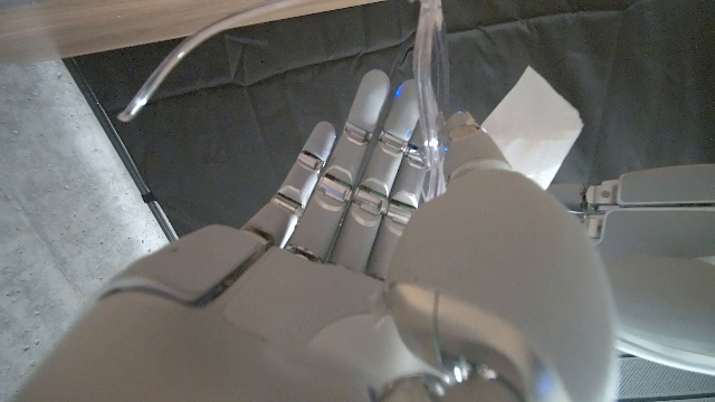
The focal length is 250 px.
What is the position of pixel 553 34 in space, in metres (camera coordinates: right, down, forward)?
(0.378, -0.320, 0.489)

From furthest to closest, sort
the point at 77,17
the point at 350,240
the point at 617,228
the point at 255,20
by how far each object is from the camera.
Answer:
1. the point at 255,20
2. the point at 77,17
3. the point at 617,228
4. the point at 350,240

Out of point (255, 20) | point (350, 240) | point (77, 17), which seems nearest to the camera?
point (350, 240)

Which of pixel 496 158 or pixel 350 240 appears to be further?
pixel 350 240

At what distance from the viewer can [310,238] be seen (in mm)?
105

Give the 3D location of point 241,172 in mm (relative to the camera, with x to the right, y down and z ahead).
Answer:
(-312, -89, 645)

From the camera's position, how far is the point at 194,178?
2.172 ft

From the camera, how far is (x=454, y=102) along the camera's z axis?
54.2 cm

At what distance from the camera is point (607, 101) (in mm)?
525

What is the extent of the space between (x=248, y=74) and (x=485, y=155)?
23.80 inches

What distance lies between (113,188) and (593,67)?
3.821 ft

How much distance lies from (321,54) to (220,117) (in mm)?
279

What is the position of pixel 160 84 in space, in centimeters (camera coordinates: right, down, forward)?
(-46.2, -26.5, 56.8)

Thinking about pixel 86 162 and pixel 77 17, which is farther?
pixel 86 162

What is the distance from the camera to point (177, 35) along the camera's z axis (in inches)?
19.09

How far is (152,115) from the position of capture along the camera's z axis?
599mm

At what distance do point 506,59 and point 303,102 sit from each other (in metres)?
0.436

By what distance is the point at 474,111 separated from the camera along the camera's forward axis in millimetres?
548

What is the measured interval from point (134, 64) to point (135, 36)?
0.133 meters

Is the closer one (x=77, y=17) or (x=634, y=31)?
(x=77, y=17)

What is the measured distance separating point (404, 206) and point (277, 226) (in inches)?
2.40

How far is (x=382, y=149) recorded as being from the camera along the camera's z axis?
0.125m

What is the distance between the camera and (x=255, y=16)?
45.1 centimetres
